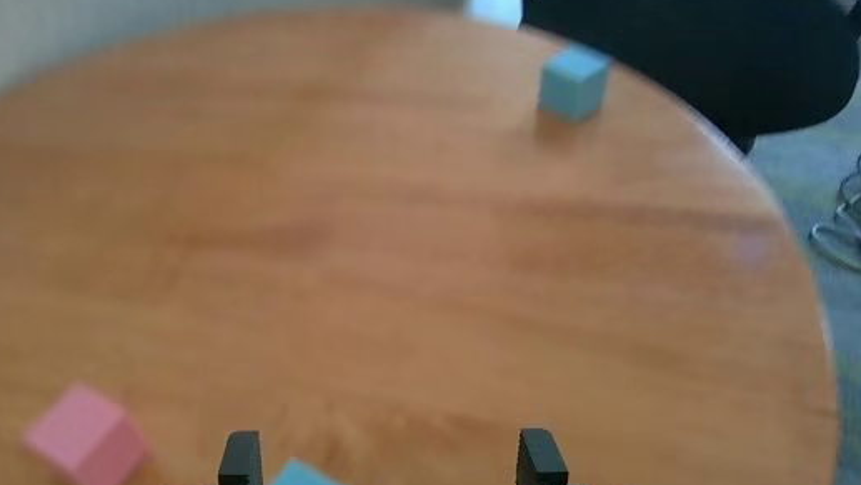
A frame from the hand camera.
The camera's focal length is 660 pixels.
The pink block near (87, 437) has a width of 4.2 cm.
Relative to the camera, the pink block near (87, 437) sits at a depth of 25.5 cm.
